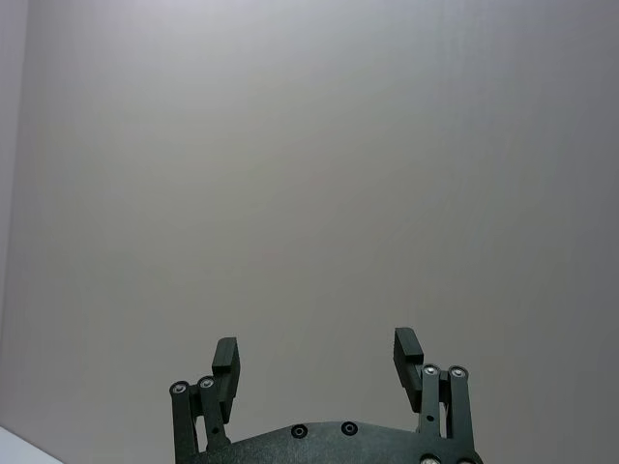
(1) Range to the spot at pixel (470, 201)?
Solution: It's about 34.5 cm away.
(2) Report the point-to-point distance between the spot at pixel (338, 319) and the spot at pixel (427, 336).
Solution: Straight line: 9.0 cm.
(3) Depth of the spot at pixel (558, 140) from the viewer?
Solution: 31.4 cm or so.
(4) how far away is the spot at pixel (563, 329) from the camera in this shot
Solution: Maybe 31.9 cm.
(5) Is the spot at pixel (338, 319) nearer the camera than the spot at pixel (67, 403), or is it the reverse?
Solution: The closer one is the spot at pixel (338, 319).
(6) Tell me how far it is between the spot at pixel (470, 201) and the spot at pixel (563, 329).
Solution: Around 13.2 cm.
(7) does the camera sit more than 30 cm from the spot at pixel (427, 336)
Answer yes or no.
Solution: Yes
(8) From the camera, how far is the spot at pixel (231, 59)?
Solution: About 47.9 cm from the camera.
